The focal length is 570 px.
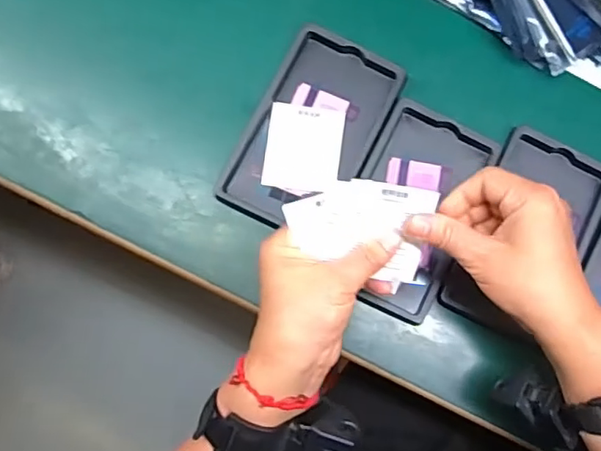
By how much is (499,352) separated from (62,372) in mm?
1028

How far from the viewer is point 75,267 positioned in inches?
48.09

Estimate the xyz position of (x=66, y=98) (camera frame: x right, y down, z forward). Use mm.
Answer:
(-172, -95, 486)

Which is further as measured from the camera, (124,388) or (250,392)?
(124,388)

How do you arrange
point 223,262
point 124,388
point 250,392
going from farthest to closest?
point 124,388
point 223,262
point 250,392

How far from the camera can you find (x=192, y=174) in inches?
18.44

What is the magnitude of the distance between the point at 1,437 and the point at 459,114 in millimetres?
1088

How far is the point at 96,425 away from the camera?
1.21 metres

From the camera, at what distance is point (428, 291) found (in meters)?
0.43

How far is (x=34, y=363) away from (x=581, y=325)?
1.13 metres

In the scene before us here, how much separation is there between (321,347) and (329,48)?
250mm

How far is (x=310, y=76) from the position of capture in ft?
1.57

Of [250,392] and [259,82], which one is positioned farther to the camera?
[259,82]

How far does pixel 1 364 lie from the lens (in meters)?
1.19

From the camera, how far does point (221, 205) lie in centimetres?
46.4

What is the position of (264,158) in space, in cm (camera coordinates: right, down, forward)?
(-2.5, -5.2, 46.8)

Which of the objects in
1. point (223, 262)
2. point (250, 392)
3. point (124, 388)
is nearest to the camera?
point (250, 392)

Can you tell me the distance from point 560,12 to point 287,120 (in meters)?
0.24

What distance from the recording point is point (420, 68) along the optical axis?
481 millimetres

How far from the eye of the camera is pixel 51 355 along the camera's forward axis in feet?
3.98

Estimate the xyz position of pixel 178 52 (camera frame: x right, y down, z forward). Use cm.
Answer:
(-9.0, -13.3, 48.2)

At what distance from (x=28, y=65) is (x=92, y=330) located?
83.4 centimetres

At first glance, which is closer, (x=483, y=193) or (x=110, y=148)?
(x=483, y=193)
